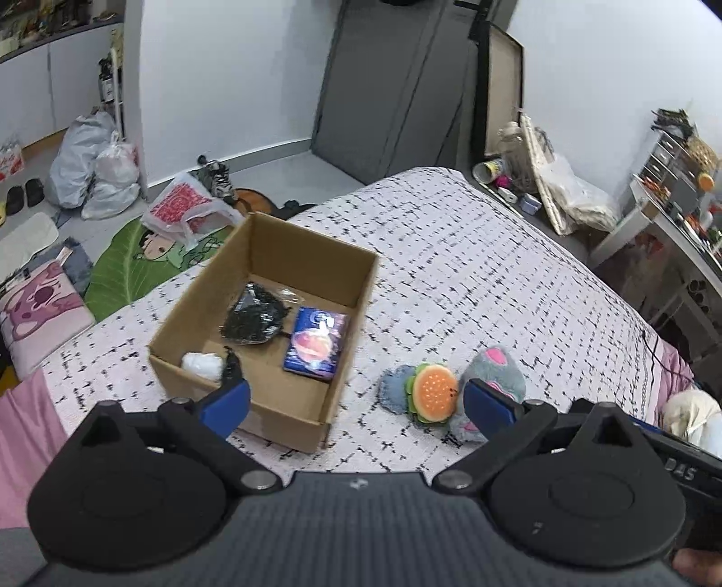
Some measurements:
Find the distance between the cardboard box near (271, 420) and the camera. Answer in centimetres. Approx. 22.6 centimetres.
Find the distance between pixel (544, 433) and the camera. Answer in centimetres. Approx. 7.7 centimetres.
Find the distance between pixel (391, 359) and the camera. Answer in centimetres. Approx. 37.2 centimetres.
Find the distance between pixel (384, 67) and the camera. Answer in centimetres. Approx. 115.2 centimetres.
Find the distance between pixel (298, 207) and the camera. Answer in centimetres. Approx. 116.0 centimetres.
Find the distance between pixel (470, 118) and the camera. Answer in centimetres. Approx. 74.9 centimetres.
